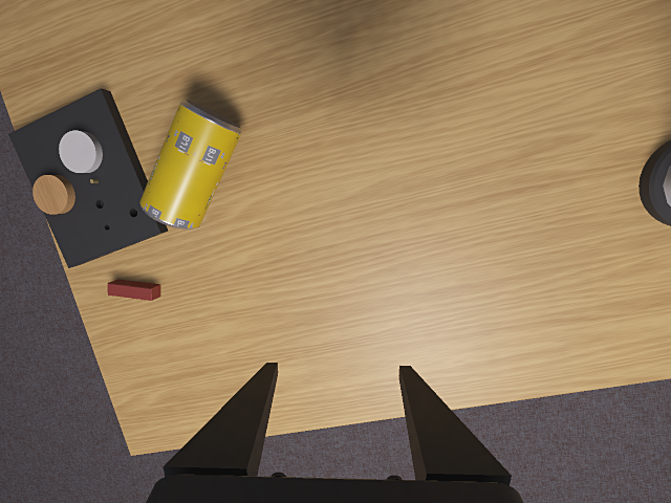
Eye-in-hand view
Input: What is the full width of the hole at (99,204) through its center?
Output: About 1.0 centimeters
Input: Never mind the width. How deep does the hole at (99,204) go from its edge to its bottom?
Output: About 0.8 centimeters
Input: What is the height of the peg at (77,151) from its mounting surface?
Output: About 1.0 centimeters
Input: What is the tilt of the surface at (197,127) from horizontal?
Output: About 11°
